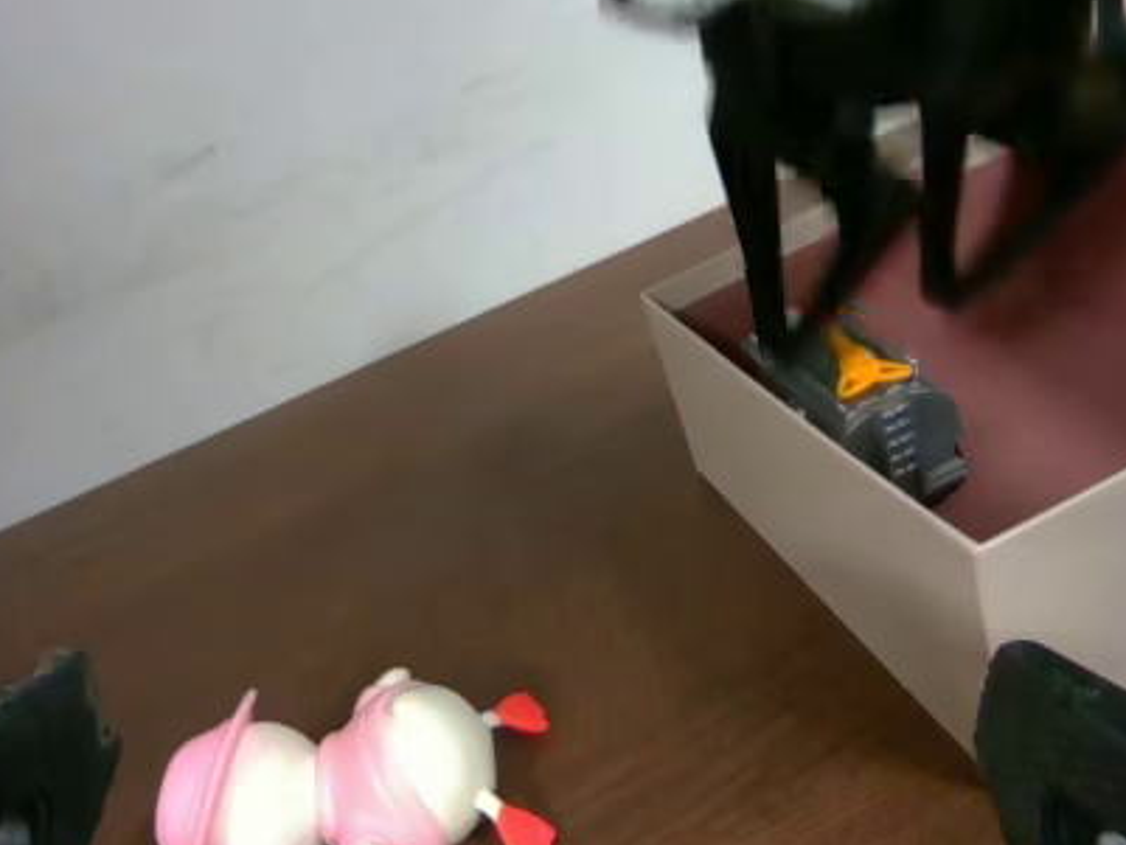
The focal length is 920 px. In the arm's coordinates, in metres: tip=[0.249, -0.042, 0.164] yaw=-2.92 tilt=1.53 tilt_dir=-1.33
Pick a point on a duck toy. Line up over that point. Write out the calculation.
Duck toy: at (355, 779)
Where the gripper would land: below the picture
Error right in the picture ≈ -0.110 m
Error up in the picture ≈ 0.115 m
Picture right, in the arm's axes = (cos(yaw), sin(yaw)) = (cos(-2.92), sin(-2.92)) = (-0.976, -0.220)
Picture up, in the arm's axes = (-sin(yaw), cos(yaw)) = (0.220, -0.976)
Move = error right × picture right + error up × picture up = -0.110 × (-0.976, -0.220) + 0.115 × (0.220, -0.976) = (0.133, -0.088) m
New position = tip + move = (0.249, -0.042) + (0.133, -0.088) = (0.382, -0.130) m
Length of the move = √(0.133² + (-0.088)²) = 0.159 m
Already lined up (within 0.02 m)? 0.159 ≥ 0.02, so no
